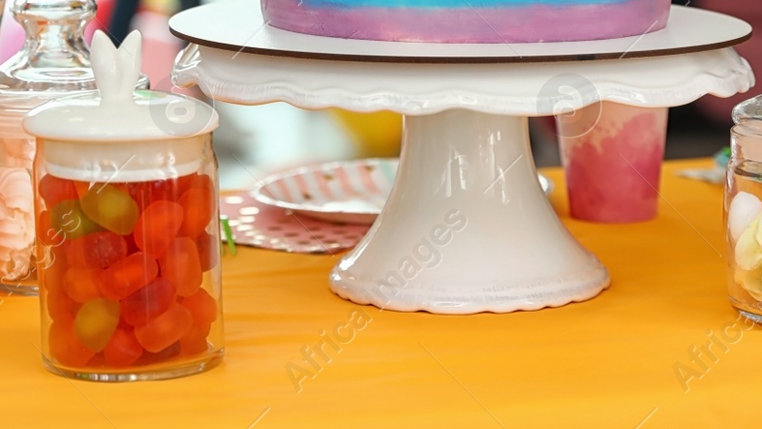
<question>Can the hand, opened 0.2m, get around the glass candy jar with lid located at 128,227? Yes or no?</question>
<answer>Yes</answer>
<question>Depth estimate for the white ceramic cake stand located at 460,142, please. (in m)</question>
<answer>1.35</answer>
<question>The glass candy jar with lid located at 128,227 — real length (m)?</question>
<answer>0.16</answer>
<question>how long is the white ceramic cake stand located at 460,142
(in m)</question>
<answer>0.30</answer>
